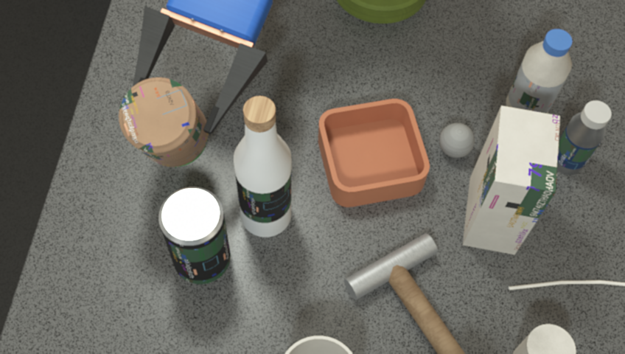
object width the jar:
3.0 in
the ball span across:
1.6 in
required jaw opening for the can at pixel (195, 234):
2.6 in
